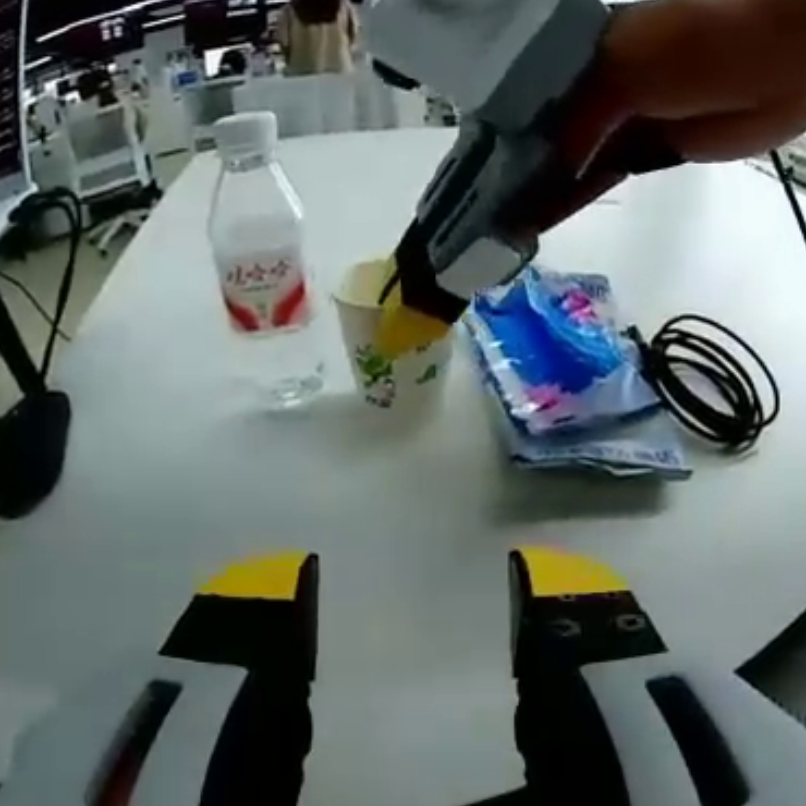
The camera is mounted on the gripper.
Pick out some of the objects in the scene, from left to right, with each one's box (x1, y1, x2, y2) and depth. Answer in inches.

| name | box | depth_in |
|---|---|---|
| clear plastic water bottle | [209, 111, 322, 407] | 8.3 |
| paper cup | [333, 259, 453, 410] | 10.0 |
| blue plastic package | [466, 266, 658, 436] | 11.4 |
| coiled black cable | [627, 314, 780, 451] | 12.0 |

